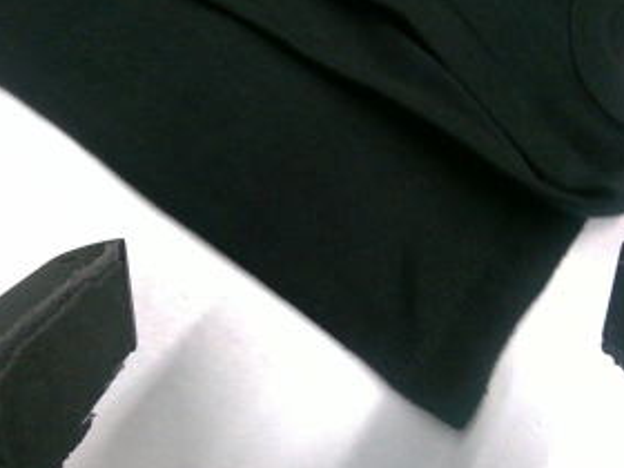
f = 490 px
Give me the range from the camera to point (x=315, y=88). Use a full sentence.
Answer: Point (x=315, y=88) appears at a camera distance of 15.3cm.
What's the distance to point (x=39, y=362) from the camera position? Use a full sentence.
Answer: In camera coordinates, point (x=39, y=362) has a depth of 6.2cm.
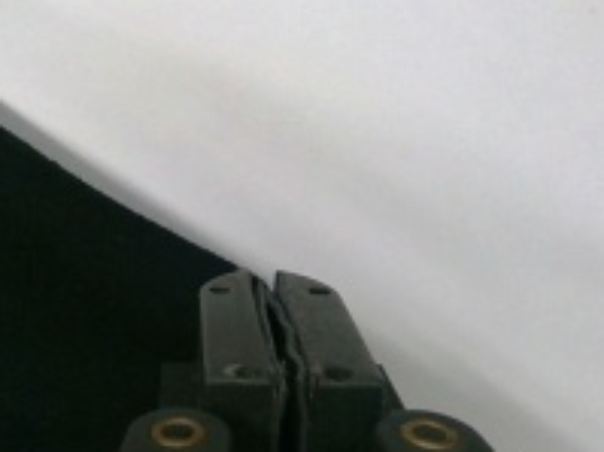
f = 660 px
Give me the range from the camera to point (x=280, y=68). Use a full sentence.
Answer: Point (x=280, y=68) appears at a camera distance of 21.1cm.
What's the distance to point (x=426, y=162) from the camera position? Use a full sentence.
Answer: In camera coordinates, point (x=426, y=162) has a depth of 19.8cm.
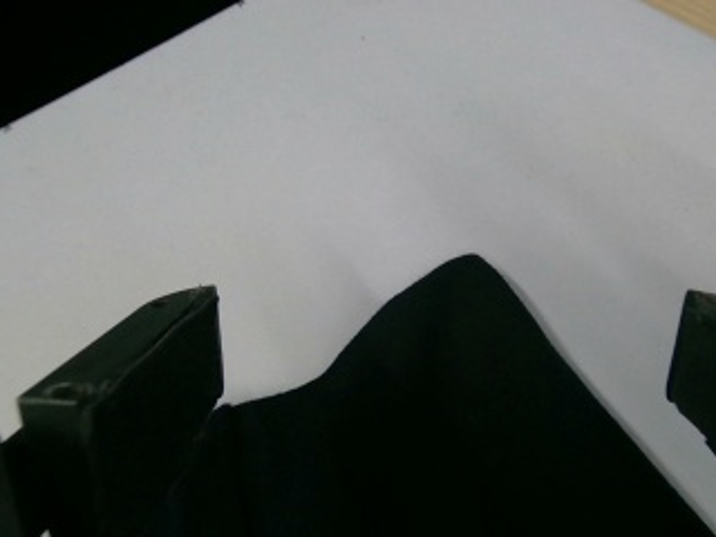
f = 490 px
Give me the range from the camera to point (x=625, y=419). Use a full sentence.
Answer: Point (x=625, y=419) appears at a camera distance of 11.6cm.
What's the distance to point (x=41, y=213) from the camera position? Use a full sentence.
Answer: In camera coordinates, point (x=41, y=213) has a depth of 20.5cm.
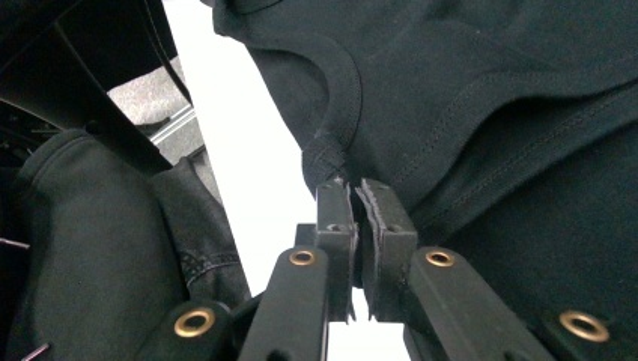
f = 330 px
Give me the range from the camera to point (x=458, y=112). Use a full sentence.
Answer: Point (x=458, y=112) appears at a camera distance of 11.1cm.
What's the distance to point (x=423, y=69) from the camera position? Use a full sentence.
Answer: In camera coordinates, point (x=423, y=69) has a depth of 14.3cm.
